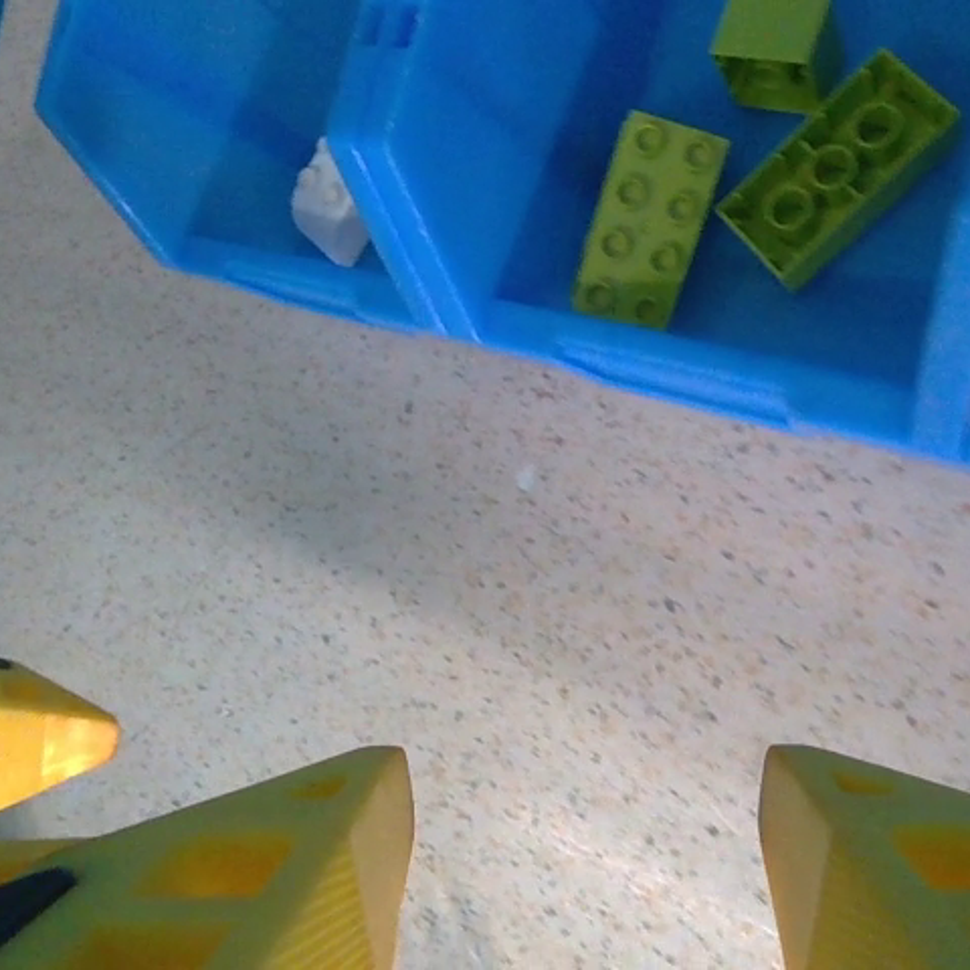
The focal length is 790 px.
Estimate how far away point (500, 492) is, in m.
0.303
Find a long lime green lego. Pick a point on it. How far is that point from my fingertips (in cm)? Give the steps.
Where the fingertips would meet: pixel (584, 787), depth ≈ 9.3 cm
Long lime green lego: pixel (779, 49), depth ≈ 23.0 cm
Forward = object depth − fingertip depth = 23.0 − 9.3 = 13.7 cm
Right of the fingertips ≈ 5.9 cm
Down from the fingertips ≈ -16.5 cm
Total distance = √(forward² + right² + down²) = √(13.7² + 5.9² + (-16.5)²) = 22.2 cm
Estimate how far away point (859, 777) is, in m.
0.081
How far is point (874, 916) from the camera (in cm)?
6.1
